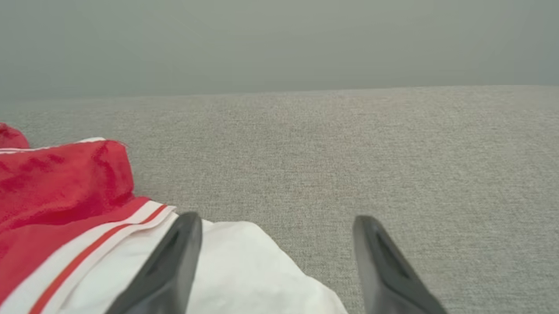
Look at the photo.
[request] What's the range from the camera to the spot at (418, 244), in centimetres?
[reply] 19.0 centimetres
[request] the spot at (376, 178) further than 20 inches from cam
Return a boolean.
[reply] False
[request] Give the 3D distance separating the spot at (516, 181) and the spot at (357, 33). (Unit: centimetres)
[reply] 34.7 centimetres
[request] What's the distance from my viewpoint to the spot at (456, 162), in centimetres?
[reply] 25.1 centimetres
